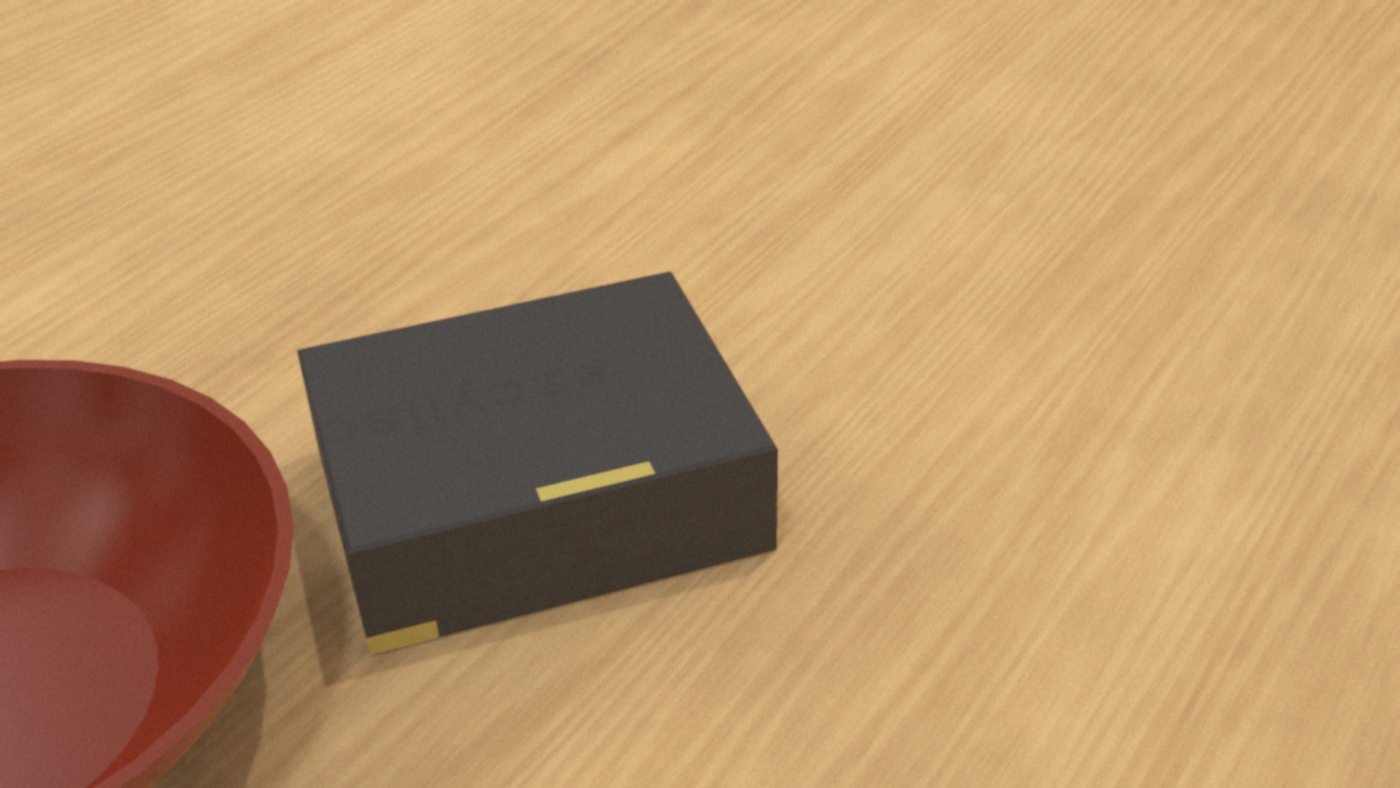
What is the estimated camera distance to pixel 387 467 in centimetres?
32.9

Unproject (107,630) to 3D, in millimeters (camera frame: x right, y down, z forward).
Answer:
(-121, 48, 331)

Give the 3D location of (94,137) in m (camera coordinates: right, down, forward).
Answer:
(-0.188, -0.080, 0.501)

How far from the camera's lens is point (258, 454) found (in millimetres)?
325

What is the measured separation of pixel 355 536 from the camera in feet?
1.028

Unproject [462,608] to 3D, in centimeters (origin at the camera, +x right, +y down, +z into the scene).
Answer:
(-4.8, 4.4, 32.9)

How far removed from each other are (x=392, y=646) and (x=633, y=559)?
52 mm

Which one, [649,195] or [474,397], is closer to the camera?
[474,397]

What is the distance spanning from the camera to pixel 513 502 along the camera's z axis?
320 mm

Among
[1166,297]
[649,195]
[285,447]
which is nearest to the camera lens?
[285,447]

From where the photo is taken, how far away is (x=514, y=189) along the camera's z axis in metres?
0.472

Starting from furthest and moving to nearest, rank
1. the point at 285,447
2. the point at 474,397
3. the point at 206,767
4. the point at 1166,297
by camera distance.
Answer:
the point at 1166,297
the point at 285,447
the point at 474,397
the point at 206,767

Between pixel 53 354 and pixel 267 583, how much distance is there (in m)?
0.147

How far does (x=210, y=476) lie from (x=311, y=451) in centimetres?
4.5

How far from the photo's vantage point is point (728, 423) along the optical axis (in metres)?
0.338

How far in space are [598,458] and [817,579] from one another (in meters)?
0.055

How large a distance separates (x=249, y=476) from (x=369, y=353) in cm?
4.6

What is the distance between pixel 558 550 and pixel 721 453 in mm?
39

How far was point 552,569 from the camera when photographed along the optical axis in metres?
0.331

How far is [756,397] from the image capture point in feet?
1.290

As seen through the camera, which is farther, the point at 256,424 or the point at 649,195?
the point at 649,195

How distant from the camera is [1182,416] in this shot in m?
0.384
